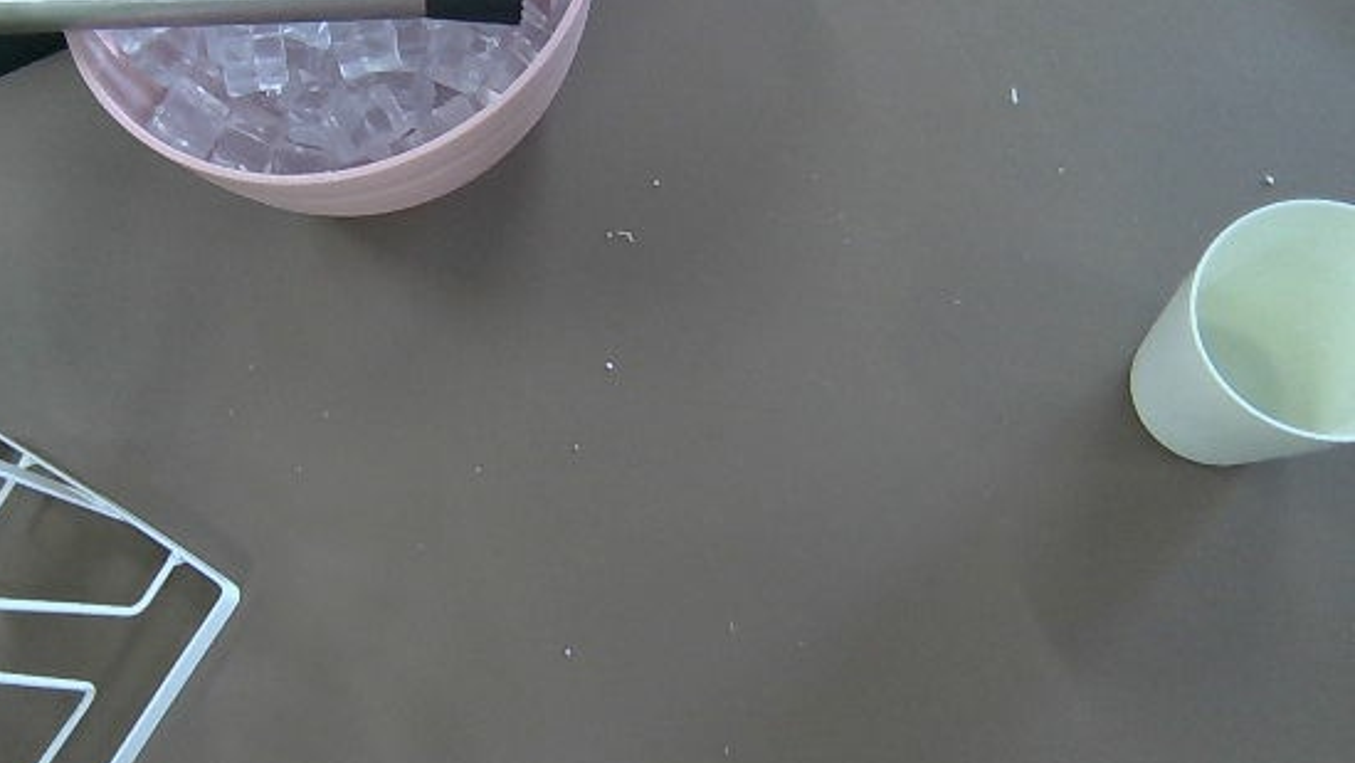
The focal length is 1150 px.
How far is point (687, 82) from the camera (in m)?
0.479
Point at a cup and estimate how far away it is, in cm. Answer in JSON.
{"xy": [1198, 393], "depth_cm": 36.9}
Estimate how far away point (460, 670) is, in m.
0.424
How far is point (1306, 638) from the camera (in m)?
0.394
